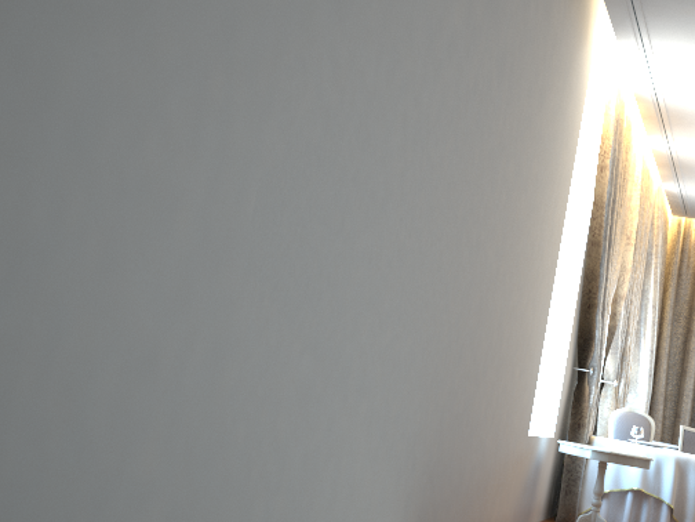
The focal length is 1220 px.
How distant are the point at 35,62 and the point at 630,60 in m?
8.25

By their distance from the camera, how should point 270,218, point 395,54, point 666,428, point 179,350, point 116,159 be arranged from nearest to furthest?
point 116,159 → point 179,350 → point 270,218 → point 395,54 → point 666,428

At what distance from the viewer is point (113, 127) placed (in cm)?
323

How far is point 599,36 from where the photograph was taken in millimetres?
10391

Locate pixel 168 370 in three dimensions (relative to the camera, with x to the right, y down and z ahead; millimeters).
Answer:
(-541, 331, 3752)

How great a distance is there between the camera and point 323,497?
5309 mm

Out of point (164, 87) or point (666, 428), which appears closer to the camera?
point (164, 87)

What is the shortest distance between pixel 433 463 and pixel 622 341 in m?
7.39

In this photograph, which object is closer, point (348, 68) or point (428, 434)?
point (348, 68)

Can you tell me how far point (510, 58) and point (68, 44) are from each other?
15.7ft

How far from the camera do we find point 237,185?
4.01m

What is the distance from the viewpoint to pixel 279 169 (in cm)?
431

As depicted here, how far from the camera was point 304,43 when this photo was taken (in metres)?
4.34

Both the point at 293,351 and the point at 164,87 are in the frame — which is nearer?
the point at 164,87

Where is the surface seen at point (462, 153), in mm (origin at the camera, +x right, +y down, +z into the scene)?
(630, -585, 6652)

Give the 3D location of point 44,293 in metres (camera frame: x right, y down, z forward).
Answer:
(-0.75, 0.08, 3.05)

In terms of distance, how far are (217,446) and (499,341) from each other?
174 inches

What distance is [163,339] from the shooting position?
12.1ft

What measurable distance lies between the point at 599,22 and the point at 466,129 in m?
4.14

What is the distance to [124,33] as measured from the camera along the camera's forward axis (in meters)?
3.21

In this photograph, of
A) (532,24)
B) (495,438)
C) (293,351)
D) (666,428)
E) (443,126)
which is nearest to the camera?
(293,351)

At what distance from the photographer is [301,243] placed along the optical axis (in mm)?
4613

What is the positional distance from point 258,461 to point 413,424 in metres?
2.09
